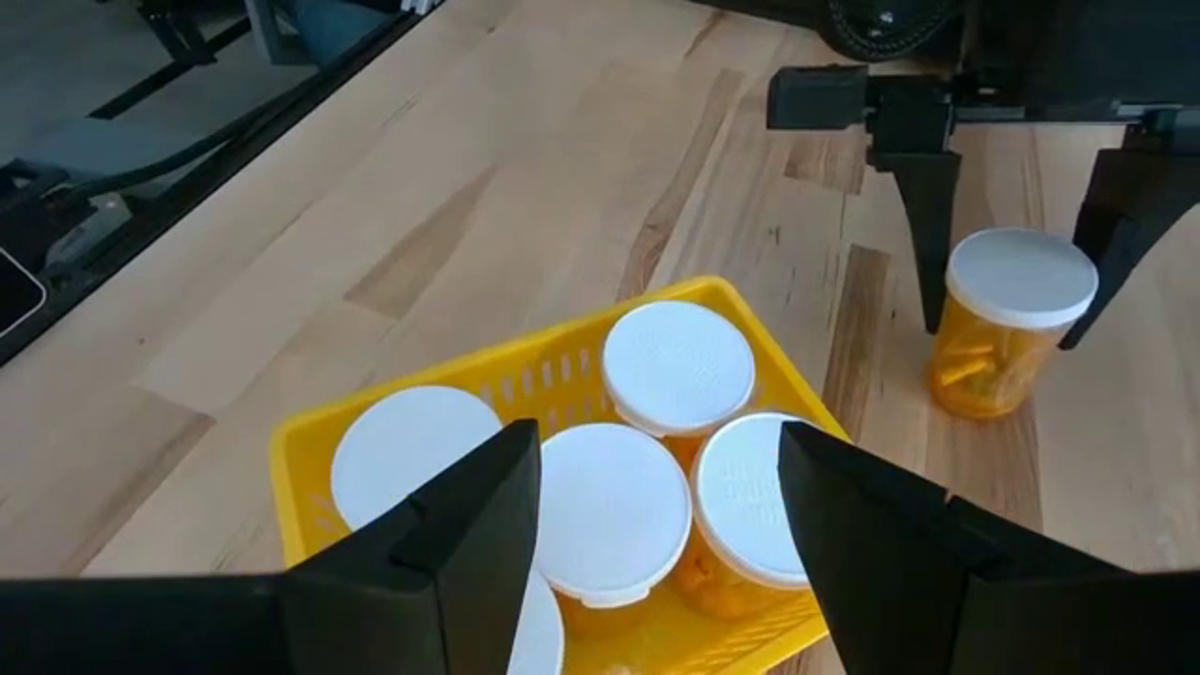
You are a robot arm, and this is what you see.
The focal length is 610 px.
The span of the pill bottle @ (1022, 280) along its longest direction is 7.3 cm.
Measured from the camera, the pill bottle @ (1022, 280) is 21.1 cm away.
